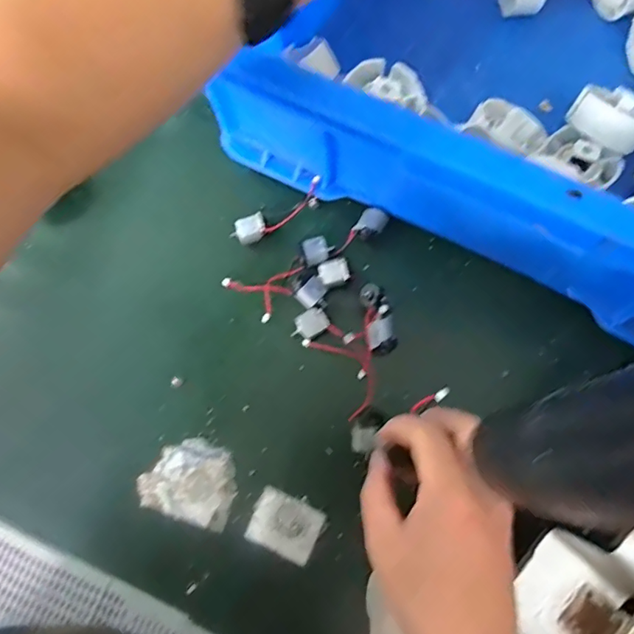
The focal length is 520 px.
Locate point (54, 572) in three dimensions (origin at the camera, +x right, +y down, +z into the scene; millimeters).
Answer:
(-176, 171, 351)

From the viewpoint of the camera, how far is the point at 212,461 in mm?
370

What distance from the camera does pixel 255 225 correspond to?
0.39 m

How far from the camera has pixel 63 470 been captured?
380mm

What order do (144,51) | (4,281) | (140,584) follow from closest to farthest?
(144,51), (140,584), (4,281)

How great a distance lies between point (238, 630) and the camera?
0.34 metres

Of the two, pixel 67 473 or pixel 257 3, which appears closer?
pixel 257 3

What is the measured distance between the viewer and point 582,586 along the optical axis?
0.873ft

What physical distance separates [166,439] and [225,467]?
0.05 meters

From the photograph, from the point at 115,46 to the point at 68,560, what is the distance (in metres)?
0.33

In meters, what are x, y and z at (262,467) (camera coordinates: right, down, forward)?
(-0.038, 0.107, 0.369)

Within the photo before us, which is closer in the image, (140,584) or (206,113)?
(140,584)

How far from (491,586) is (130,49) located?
26.9cm

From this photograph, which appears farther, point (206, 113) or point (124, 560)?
point (206, 113)

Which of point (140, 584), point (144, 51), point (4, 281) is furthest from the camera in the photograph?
point (4, 281)

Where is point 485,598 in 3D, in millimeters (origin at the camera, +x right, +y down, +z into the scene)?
(74, 124, 228)

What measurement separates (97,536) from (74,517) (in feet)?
0.07

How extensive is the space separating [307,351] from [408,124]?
0.18m

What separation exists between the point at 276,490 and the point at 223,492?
3.7 cm

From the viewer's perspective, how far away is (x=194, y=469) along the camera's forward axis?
14.51 inches

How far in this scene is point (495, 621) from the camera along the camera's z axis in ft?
0.75

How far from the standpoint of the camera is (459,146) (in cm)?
25.4

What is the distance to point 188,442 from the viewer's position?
0.38m
